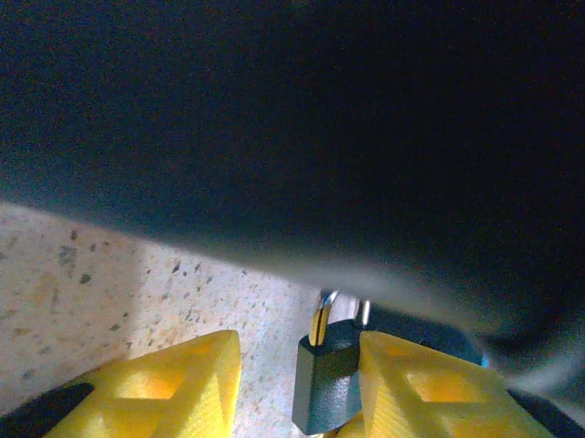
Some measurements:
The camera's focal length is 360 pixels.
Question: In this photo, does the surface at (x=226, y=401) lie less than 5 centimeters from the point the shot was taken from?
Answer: no

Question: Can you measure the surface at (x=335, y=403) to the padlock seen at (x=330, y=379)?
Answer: around 0.9 centimeters

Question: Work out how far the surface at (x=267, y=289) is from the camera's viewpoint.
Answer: around 14.9 centimeters

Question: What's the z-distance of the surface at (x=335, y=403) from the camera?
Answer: around 9.1 centimeters

